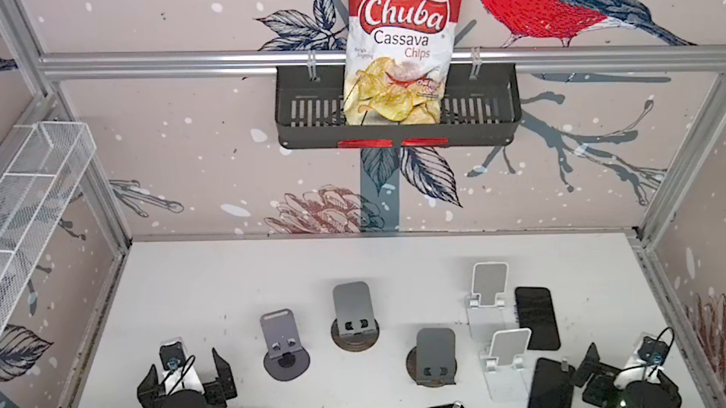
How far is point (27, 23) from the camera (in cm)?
89.6
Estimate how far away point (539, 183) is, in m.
1.193
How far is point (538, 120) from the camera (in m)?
1.074
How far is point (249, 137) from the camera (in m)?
1.095
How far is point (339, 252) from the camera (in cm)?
125.0
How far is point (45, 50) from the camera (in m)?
0.940
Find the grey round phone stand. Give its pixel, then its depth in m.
(286, 359), 1.024 m
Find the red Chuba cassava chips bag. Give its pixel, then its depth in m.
(396, 69), 0.874 m
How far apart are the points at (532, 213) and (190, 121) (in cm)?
75.5
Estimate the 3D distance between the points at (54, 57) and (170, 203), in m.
0.361
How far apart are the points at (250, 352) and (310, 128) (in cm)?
42.3
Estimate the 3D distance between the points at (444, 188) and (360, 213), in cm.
19.4
